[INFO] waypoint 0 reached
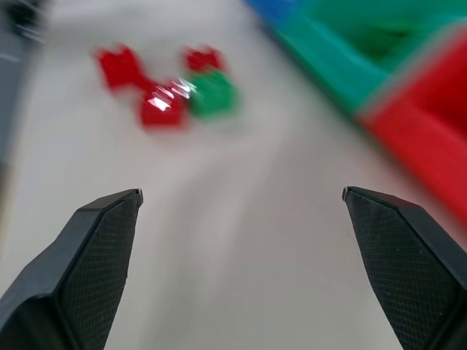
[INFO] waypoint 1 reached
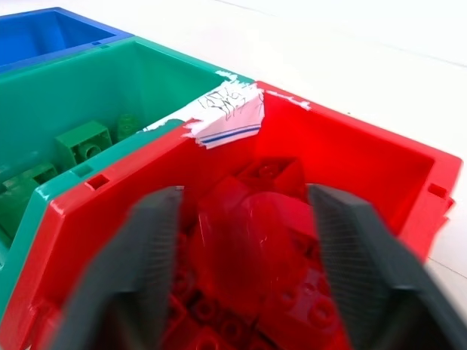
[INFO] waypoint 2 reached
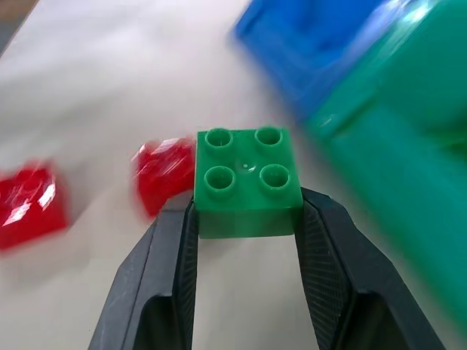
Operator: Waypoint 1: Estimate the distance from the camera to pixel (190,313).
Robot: 13.5 cm
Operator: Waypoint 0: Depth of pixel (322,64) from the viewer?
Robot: 22.5 cm
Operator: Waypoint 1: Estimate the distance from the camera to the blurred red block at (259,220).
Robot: 15.4 cm
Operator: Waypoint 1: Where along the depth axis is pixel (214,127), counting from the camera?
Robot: 15.8 cm
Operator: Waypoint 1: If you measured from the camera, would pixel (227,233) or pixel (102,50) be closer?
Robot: pixel (227,233)
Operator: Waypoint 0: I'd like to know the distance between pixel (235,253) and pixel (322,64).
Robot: 15.6 cm
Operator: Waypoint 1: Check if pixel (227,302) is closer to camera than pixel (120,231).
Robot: no
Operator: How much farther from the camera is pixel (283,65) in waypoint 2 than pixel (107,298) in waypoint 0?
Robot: 10.5 cm
